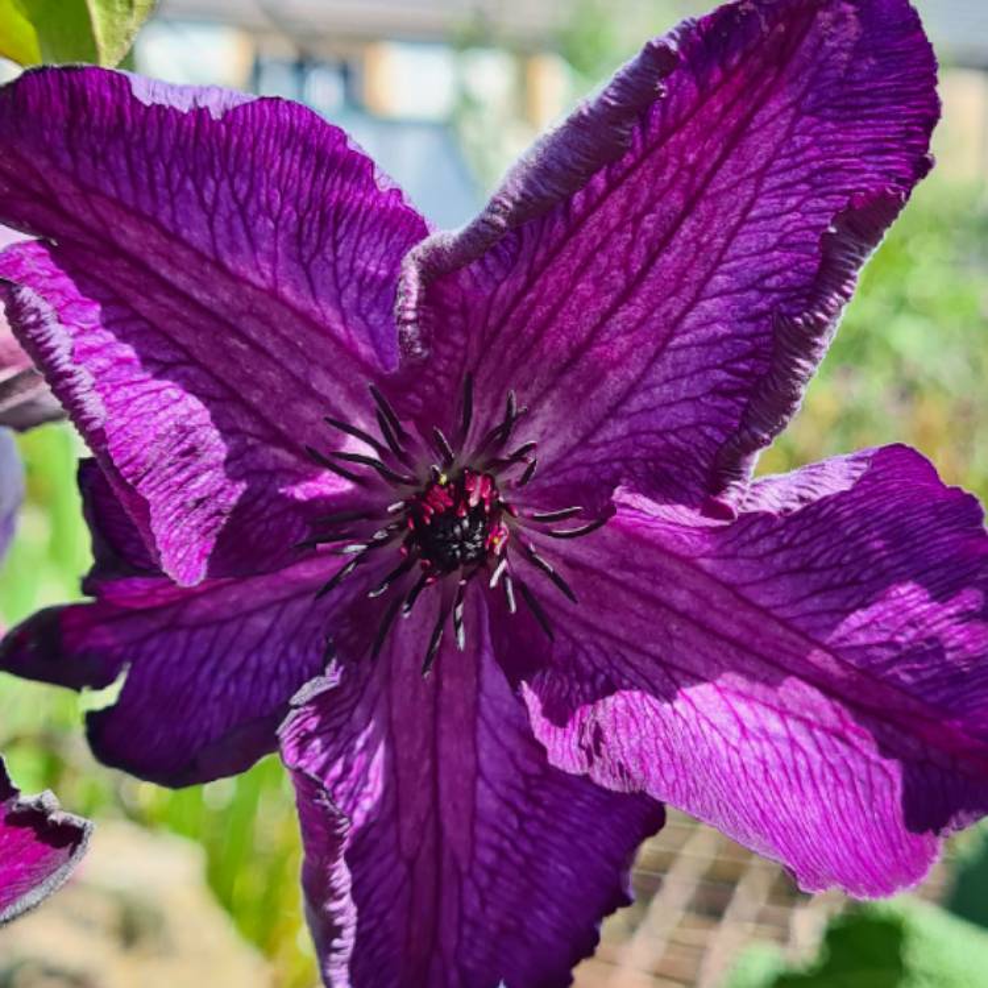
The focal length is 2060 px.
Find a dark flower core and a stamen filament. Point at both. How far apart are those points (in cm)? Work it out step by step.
Dark flower core: at (441, 517), depth ≈ 18.7 cm
Stamen filament: at (378, 468), depth ≈ 18.6 cm
Offset in the image plane ≈ 0.7 cm
Depth offset = 18.7 - 18.6 = 0.1 cm
Total distance = √(offset in the image plane² + depth offset²) = √(0.7² + 0.1²) = 0.7 cm
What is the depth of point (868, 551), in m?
0.184
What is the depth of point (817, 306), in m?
0.172
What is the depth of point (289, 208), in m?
0.173
